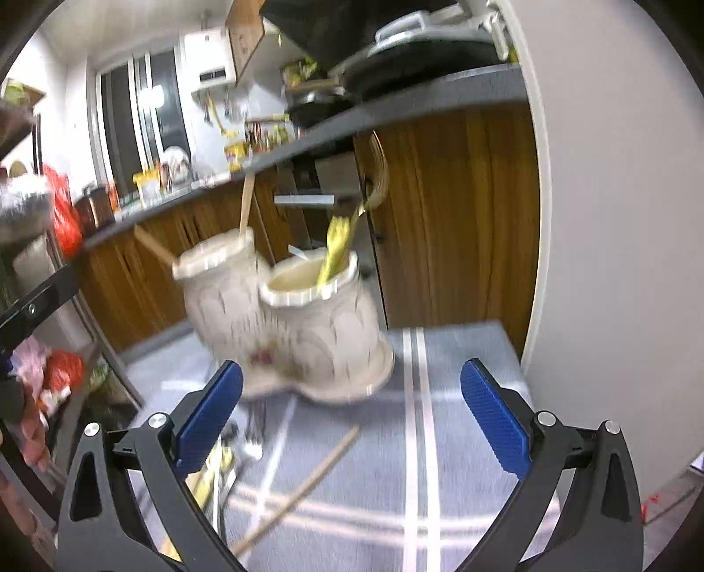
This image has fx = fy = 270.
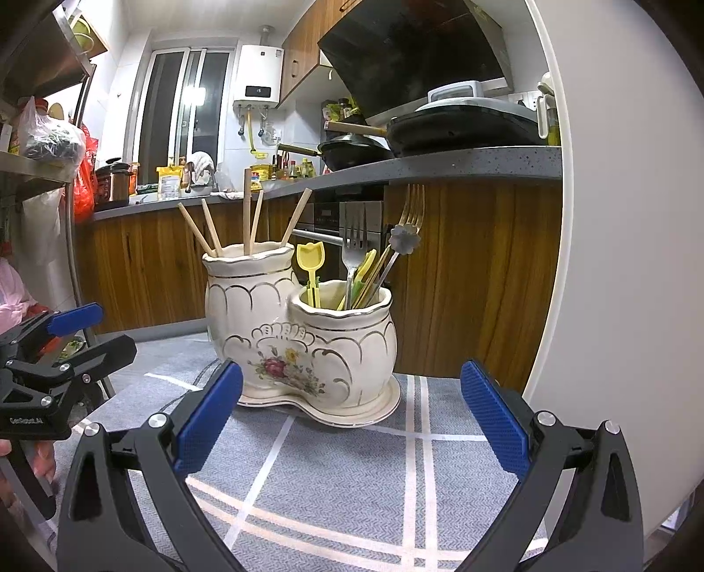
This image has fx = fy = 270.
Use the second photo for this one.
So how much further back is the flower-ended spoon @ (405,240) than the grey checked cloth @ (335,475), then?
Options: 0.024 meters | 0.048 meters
0.048 meters

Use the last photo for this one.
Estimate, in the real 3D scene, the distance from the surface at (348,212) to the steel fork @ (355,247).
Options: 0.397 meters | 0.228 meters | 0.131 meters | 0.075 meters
0.131 meters

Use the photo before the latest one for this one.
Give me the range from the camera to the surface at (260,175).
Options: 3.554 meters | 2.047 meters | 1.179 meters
1.179 meters

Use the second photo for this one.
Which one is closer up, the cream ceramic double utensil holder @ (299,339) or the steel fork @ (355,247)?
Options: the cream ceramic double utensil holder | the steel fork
the cream ceramic double utensil holder

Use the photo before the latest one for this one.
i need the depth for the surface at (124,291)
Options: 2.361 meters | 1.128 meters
1.128 meters

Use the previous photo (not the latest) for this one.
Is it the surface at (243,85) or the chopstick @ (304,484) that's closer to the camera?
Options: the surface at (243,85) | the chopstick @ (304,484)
the chopstick @ (304,484)

